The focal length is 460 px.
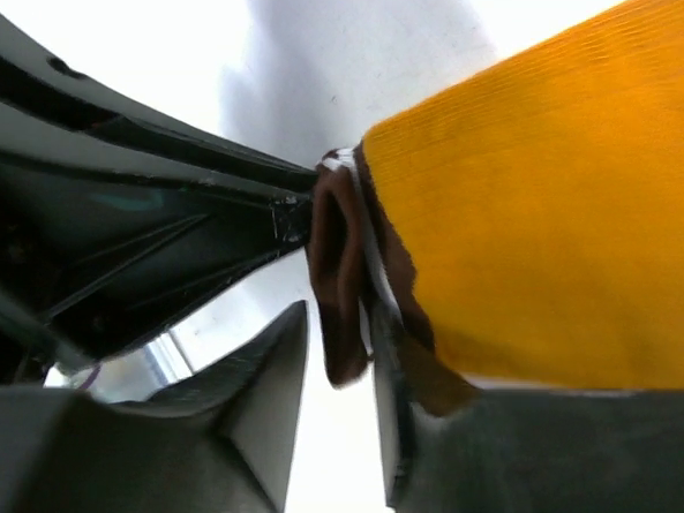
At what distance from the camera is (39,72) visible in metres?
0.120

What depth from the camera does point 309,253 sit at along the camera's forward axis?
0.466ft

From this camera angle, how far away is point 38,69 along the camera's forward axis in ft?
0.393

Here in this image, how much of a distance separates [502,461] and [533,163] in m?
0.078

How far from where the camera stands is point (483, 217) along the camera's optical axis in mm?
109

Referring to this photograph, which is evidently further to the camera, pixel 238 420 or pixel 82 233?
pixel 82 233

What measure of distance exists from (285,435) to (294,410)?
1.6cm

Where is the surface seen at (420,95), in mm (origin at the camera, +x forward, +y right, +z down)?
(116, 20, -42)

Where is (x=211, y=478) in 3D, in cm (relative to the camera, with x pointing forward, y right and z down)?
(6.2, -1.8, 3.0)

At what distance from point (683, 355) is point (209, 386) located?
0.093m

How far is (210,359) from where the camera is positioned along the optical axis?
0.313 m

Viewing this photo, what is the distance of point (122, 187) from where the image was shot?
112 mm

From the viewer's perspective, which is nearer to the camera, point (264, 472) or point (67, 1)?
point (264, 472)

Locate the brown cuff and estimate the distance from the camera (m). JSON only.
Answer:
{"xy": [337, 283], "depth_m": 0.141}

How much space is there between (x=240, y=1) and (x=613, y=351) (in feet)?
0.510

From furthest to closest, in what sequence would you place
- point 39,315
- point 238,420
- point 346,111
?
point 346,111, point 39,315, point 238,420

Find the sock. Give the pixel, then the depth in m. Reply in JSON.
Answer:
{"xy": [554, 213], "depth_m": 0.098}

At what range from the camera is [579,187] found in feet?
0.303

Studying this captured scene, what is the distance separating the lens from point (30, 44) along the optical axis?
12.5cm
